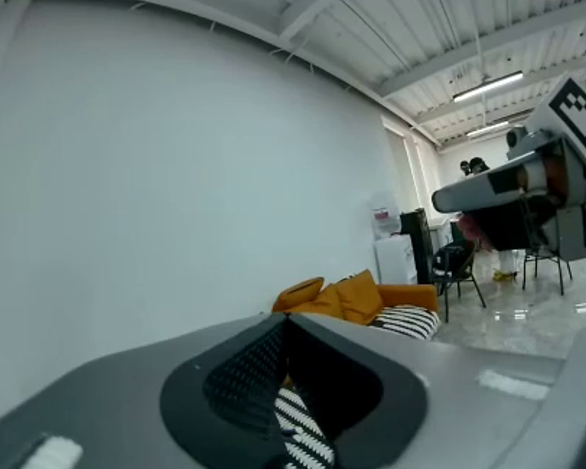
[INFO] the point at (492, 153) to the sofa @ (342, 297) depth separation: 3.21 m
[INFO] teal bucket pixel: No teal bucket visible
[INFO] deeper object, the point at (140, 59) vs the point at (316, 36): The point at (316, 36)
